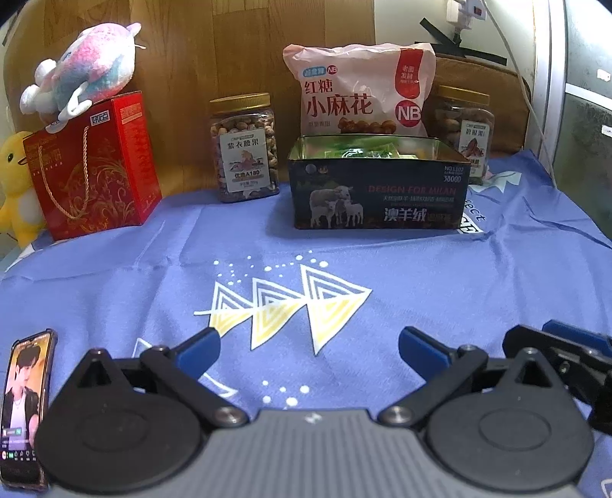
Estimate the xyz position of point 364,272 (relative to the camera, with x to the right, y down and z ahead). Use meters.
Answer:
(0.047, 0.008, 0.256)

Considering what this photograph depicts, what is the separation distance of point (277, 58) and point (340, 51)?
104mm

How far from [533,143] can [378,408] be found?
685 mm

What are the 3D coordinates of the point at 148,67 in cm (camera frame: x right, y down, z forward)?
(-27.4, -32.6, 33.2)

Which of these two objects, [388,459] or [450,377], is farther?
[450,377]

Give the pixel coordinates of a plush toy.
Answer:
[84,72]

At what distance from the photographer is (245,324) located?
217mm

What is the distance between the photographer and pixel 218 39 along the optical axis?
1.083ft

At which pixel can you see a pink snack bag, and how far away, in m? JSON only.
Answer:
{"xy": [359, 91], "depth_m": 0.357}

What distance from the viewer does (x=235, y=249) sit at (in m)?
0.29

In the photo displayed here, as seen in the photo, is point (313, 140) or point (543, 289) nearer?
point (543, 289)

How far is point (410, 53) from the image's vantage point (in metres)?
0.34

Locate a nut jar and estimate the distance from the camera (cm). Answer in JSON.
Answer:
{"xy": [244, 149], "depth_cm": 36.8}

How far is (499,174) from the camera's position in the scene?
1.446 feet

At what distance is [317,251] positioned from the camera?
280 millimetres

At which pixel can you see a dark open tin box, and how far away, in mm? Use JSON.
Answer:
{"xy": [378, 199], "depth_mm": 302}

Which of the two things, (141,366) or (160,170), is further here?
(160,170)

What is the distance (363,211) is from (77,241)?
410mm

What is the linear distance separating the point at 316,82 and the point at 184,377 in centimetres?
41.5

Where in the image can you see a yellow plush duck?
(15,188)

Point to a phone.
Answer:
[25,413]

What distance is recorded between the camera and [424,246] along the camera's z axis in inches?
11.01

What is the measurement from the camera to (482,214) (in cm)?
34.0
